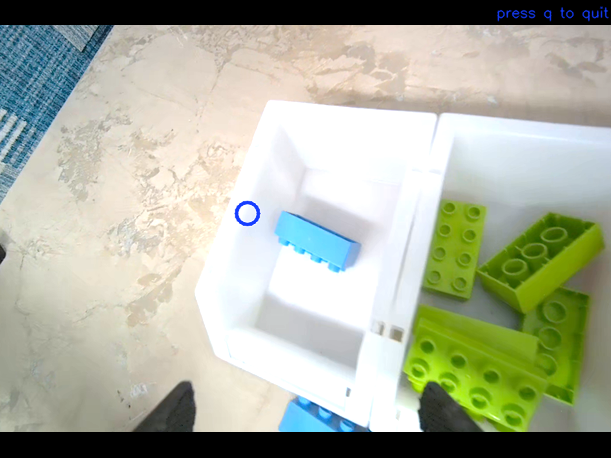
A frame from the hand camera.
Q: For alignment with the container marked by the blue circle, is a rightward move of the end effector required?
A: No.
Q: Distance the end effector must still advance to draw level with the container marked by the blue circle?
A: About 13.2 cm.
